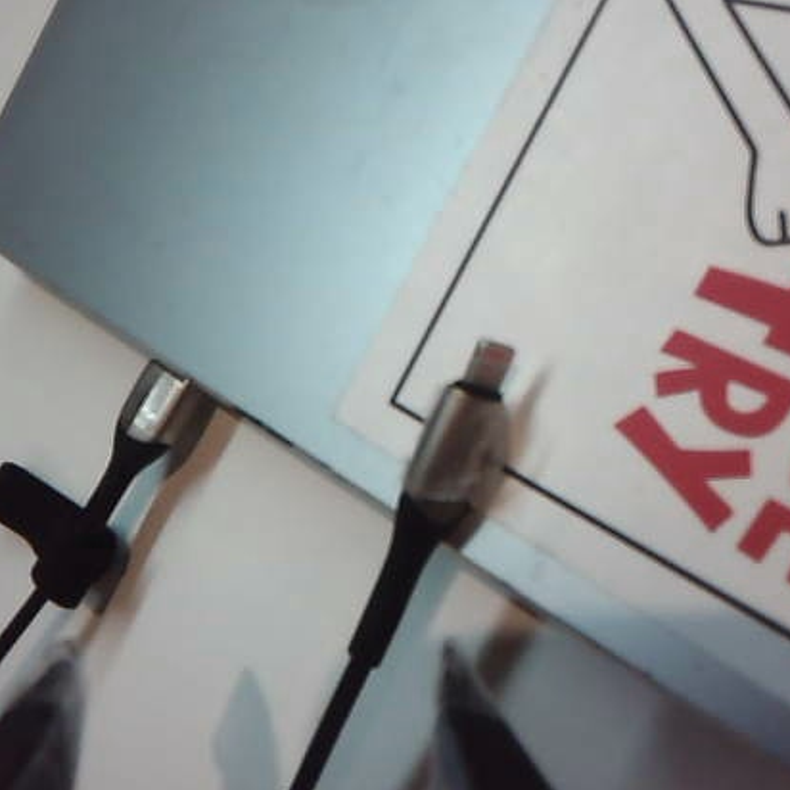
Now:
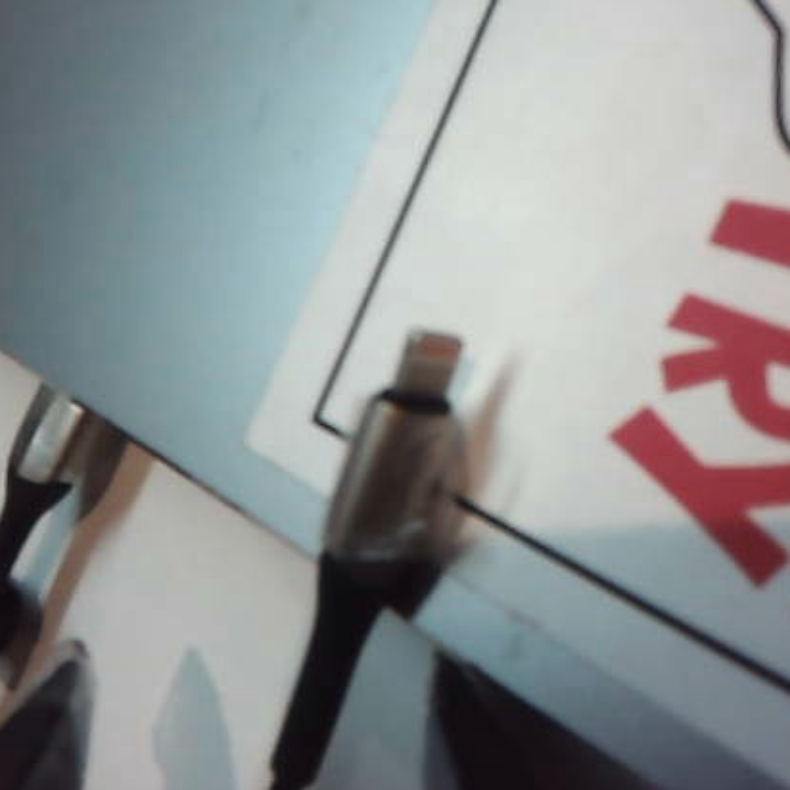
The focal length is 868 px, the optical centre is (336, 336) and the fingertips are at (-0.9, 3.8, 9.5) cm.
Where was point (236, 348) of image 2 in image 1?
[330, 344]
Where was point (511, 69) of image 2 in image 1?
[559, 157]
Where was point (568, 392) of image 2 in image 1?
[587, 392]
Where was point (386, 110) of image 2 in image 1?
[460, 174]
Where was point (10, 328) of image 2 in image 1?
[131, 314]
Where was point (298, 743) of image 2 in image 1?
[374, 624]
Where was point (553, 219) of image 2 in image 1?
[583, 268]
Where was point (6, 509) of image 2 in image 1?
[114, 462]
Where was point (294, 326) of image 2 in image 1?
[378, 331]
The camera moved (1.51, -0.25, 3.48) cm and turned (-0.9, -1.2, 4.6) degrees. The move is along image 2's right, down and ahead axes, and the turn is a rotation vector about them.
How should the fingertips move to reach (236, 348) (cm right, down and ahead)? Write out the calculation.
Match in image 1: (330, 344)
Lens distortion: small
With the camera's turn undone = (330, 344) rotated by (0.9, 1.2, -4.6) degrees = (348, 330)
Parallax in x = 348 - 236 = 112 px
Pixels from centre = 348 - 336 = 12 px
Depth = (focal length · move right - pixels from centre · move ahead) / parallax = (868 · 1.51 - 12 · 3.48) / 112 = (1310.68 - 41.76) / 112 = 1268.92 / 112 = 11.3 cm
Right of the camera = (x - centre x) · depth / focal length = (236 - 336) · 11.3 / 868 = -1.3 cm
Down from the camera = (y - centre y) · depth / focal length = (348 - 336) · 11.3 / 868 = 0.2 cm
Offset = (right, down, depth) - fingertips = (-1.3, 0.2, 11.3) - (-0.9, 3.8, 9.5) = (-0.4, -3.6, 1.8) cm
Between the fingers? no
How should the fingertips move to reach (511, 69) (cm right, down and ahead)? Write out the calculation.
Match in image 1: (559, 157)
Lens distortion: small
With the camera's turn undone = (559, 157) rotated by (0.9, 1.2, -4.6) degrees = (563, 124)
Parallax in y = 124 - 69 = 55 px
Pixels from centre = 124 - 336 = -212 px
Depth = (focal length · move down - pixels from centre · move ahead) / parallax = (868 · (-0.25) - (-212) · 3.48) / 55 = (-217 - (-737.76)) / 55 = 520.76 / 55 = 9.5 cm
Right of the camera = (x - centre x) · depth / focal length = (511 - 336) · 9.5 / 868 = 1.9 cm
Down from the camera = (y - centre y) · depth / focal length = (69 - 336) · 9.5 / 868 = -2.9 cm
Offset = (right, down, depth) - fingertips = (1.9, -2.9, 9.5) - (-0.9, 3.8, 9.5) = (2.8, -6.7, 0.0) cm
Between the fingers? no
